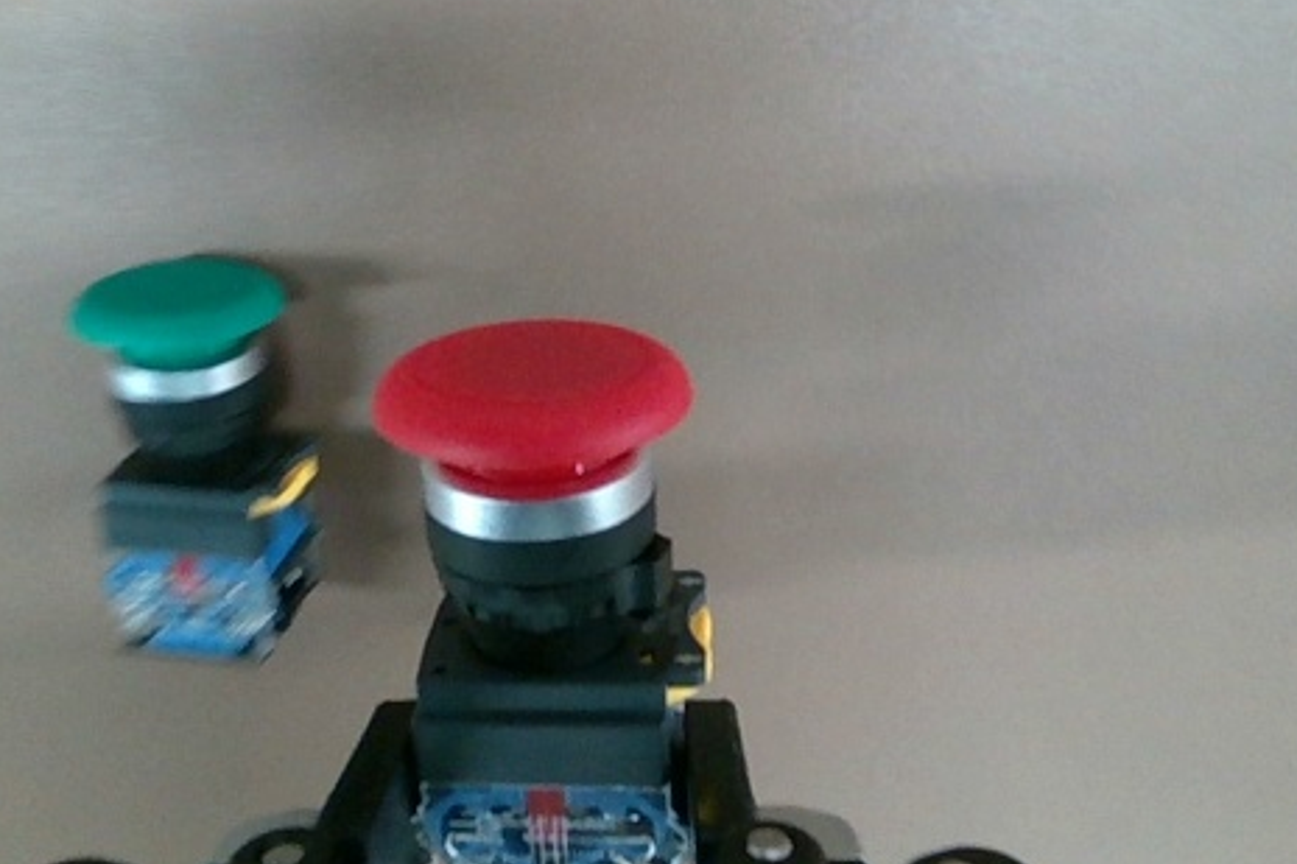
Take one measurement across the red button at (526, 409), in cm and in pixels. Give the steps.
Actual size ~ 4.0 cm
Opposite edges: (373, 409), (689, 409)
Apparent size = 689 - 373 = 316 px
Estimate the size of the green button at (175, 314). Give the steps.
Actual size ~ 3.7 cm
Opposite edges: (71, 314), (278, 314)
Apparent size = 278 - 71 = 207 px
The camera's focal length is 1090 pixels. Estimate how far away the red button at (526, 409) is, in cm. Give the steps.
Distance = focal length * actual size / apparent size = 1090 * 4.0 / 316 = 13.8 cm
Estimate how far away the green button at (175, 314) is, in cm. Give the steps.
Distance = focal length * actual size / apparent size = 1090 * 3.7 / 207 = 19.5 cm
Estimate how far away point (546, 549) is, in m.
0.134
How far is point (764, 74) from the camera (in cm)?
20.5
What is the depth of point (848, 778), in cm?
25.8
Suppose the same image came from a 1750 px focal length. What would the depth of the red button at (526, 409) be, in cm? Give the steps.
Distance = focal length * actual size / apparent size = 1750 * 4.0 / 316 = 22.2 cm
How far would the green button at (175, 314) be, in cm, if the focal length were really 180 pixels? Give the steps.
Distance = focal length * actual size / apparent size = 180 * 3.7 / 207 = 3.2 cm
